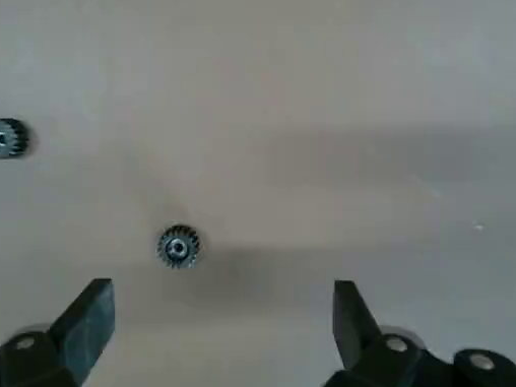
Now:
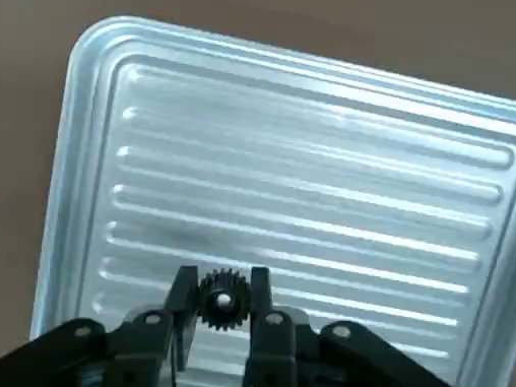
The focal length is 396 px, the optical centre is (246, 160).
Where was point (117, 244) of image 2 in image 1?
out of view
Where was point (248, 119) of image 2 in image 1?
out of view
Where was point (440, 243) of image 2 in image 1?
out of view
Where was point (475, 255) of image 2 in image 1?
out of view
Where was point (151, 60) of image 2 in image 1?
out of view
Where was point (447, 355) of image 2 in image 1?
out of view
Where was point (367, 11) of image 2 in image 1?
out of view
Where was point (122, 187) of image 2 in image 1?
out of view
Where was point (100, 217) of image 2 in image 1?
out of view
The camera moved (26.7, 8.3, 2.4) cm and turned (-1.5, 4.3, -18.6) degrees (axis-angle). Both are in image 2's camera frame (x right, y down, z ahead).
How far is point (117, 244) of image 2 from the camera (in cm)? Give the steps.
In image 1: out of view, so can't triangulate
Depth by eye ≈ 20.7 cm
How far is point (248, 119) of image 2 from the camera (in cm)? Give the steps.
In image 1: out of view, so can't triangulate
Depth by eye ≈ 20.2 cm
